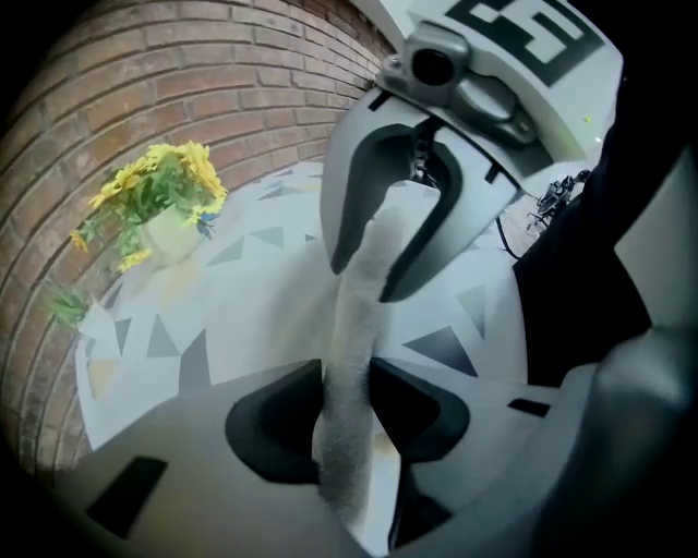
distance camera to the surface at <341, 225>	0.107 m
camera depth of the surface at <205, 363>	0.114 m
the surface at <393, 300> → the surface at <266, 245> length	0.187 m
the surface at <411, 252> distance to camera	0.099 m
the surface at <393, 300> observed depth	0.110 m
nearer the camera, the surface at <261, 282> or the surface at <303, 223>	The surface at <261, 282>
